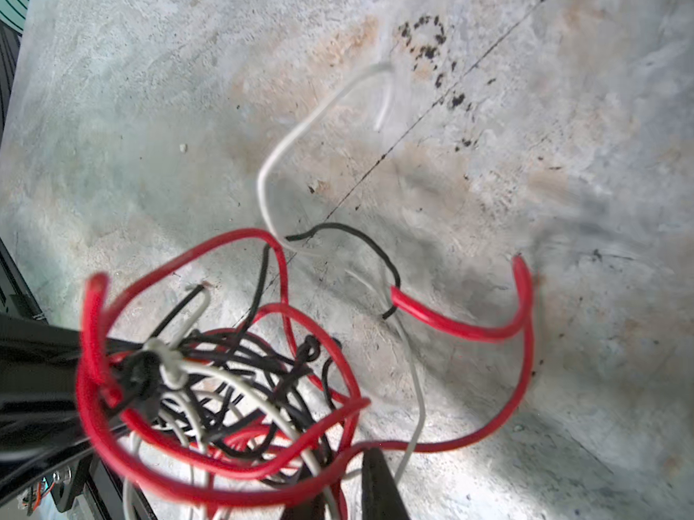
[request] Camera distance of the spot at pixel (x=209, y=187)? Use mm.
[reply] 203 mm.
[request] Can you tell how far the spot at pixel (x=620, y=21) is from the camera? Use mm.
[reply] 106 mm.
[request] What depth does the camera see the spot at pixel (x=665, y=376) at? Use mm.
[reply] 97 mm.
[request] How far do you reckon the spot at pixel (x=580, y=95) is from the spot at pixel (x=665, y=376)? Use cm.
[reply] 7.9 cm.
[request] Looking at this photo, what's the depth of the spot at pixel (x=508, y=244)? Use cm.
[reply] 11.9 cm.
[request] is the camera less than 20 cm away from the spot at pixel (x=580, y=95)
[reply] Yep.
